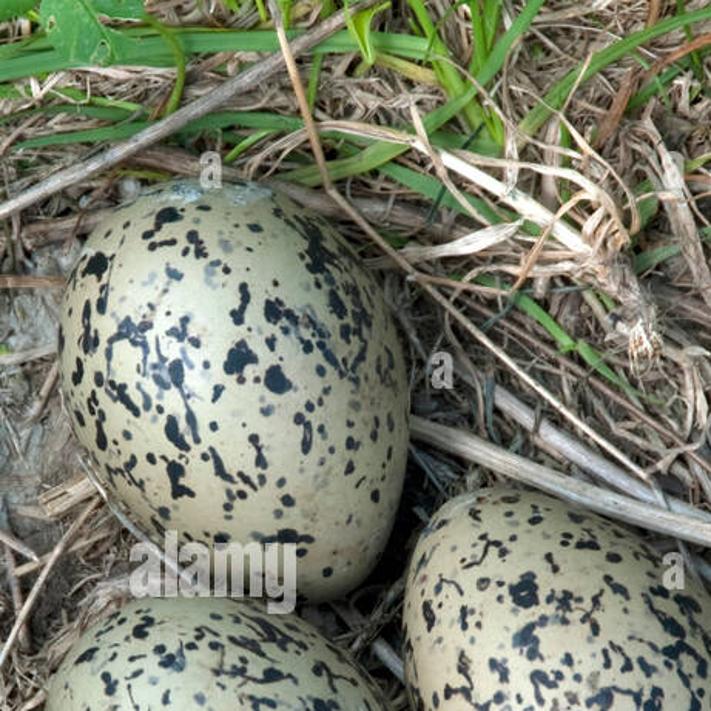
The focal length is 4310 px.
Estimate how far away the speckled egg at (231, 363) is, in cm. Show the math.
Edges: (294, 204), (297, 591)
Actual span ~ 4.0 cm
Span in pixels = sqrt((297 - 294)**2 + (591 - 204)**2) = 387 px
Distance = focal length * actual span / span in pixels = 4310 * 4.0 / 387 = 44.5 cm
